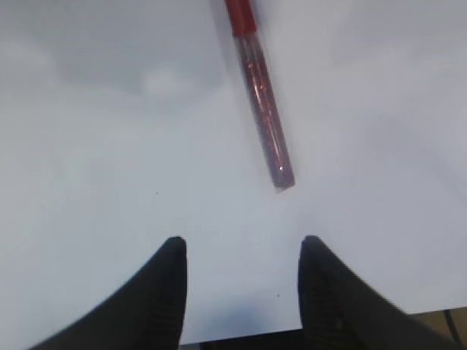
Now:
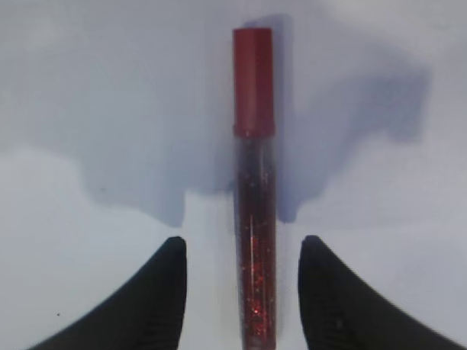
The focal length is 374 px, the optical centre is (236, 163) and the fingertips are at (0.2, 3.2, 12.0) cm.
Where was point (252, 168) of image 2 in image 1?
[249, 54]
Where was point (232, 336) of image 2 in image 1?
[265, 180]
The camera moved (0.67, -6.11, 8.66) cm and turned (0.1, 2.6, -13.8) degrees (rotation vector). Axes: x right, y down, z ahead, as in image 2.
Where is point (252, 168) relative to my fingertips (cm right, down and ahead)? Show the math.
In image 1: (249, 54)
Lens distortion: small
With the camera's turn undone = (249, 54) rotated by (-0.1, -2.6, 13.8) degrees = (258, 59)
Shift in y = 59 − 168 = -109 px
Pixels from centre = 59 − 163 = -104 px
Depth = (focal length × move down − pixels from centre × move ahead) / shift = (374 × (-6.11) − (-104) × 8.66) / (-109) = (-2285.14 − (-900.64)) / (-109) = -1384.5 / (-109) = 12.7 cm
Right of the camera = (x − centre x) × depth / focal length = (252 − 236) × 12.7 / 374 = 0.5 cm
Down from the camera = (y − centre y) × depth / focal length = (168 − 163) × 12.7 / 374 = 0.2 cm
From the fingertips = (right, down, depth) − fingertips = (0.5, 0.2, 12.7) − (0.2, 3.2, 12.0) = (0.3, -3.0, 0.7) cm
Between the fingers? no
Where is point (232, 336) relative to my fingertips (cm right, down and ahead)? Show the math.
In image 1: (265, 180)
Lens distortion: small
With the camera's turn undone = (265, 180) rotated by (-0.1, -2.6, 13.8) degrees = (243, 185)
Shift in y = 185 − 336 = -151 px
Pixels from centre = 185 − 163 = 22 px
Depth = (focal length × move down − pixels from centre × move ahead) / shift = (374 × (-6.11) − 22 × 8.66) / (-151) = (-2285.14 − 190.52) / (-151) = -2475.66 / (-151) = 16.4 cm
Right of the camera = (x − centre x) × depth / focal length = (232 − 236) × 16.4 / 374 = -0.2 cm
Down from the camera = (y − centre y) × depth / focal length = (336 − 163) × 16.4 / 374 = 7.6 cm
From the fingertips = (right, down, depth) − fingertips = (-0.2, 7.6, 16.4) − (0.2, 3.2, 12.0) = (-0.4, 4.4, 4.4) cm
Between the fingers? no
